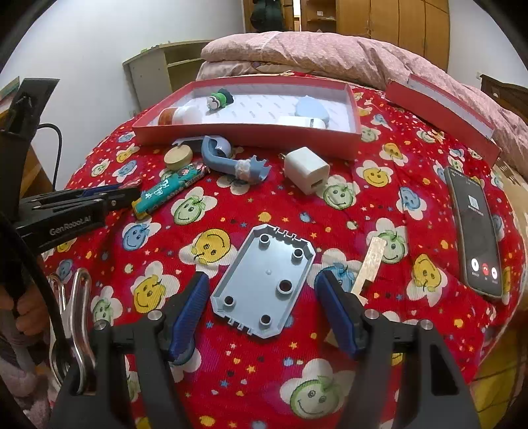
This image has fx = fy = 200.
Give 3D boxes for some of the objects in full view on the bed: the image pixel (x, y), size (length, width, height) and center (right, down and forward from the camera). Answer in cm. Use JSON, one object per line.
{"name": "white power adapter", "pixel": [309, 172], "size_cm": [3.0, 2.7, 2.3], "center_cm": [3.4, -3.3, 16.0]}

